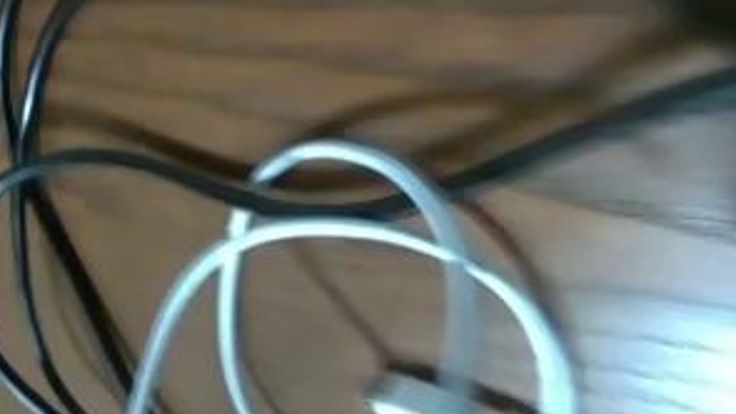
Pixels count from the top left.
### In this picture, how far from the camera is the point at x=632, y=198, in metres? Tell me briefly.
0.123m from the camera.

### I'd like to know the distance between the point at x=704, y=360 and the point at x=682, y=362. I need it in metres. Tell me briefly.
Around 0.003m.

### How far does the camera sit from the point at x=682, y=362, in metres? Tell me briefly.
Depth: 0.128m.

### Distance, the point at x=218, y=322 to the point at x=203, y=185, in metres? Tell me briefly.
My estimate is 0.038m.

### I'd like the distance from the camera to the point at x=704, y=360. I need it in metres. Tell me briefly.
Approximately 0.125m.

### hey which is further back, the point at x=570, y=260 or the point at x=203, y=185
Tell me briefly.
The point at x=203, y=185.

